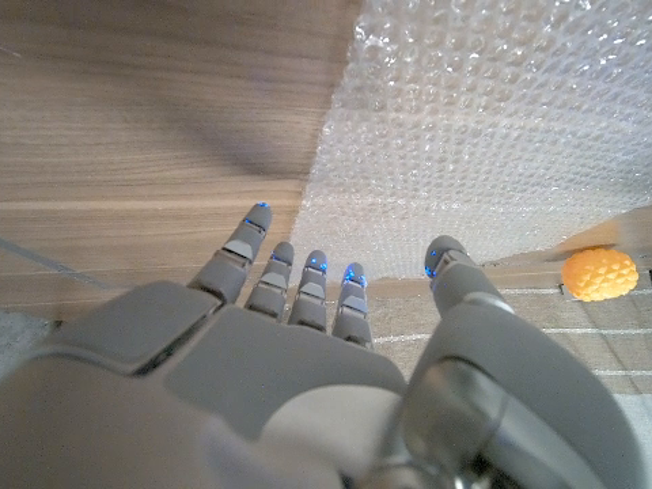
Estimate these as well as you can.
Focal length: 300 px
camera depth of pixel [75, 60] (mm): 146
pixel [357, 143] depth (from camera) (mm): 211
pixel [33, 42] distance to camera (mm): 138
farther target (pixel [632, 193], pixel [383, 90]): pixel [632, 193]
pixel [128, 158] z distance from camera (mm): 210
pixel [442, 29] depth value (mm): 141
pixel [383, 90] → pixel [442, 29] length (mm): 38
